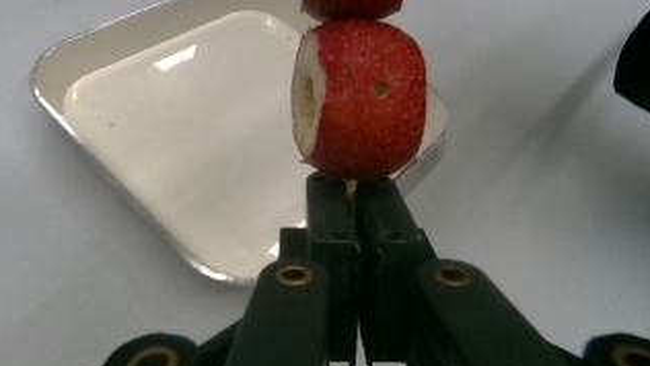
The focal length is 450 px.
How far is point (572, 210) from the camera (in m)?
0.219
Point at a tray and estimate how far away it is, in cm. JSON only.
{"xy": [163, 87], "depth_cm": 21.6}
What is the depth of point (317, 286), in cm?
6.8
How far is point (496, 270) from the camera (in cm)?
19.1
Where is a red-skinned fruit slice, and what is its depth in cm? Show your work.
Position in the image: (358, 81)
Endpoints: (358, 19), (358, 177)
Size in the image = 177 - 19 = 158 px
Physical size ≈ 3.0 cm
Depth = focal length * physical size / size in the image = 450 * 3.0 / 158 = 8.5 cm
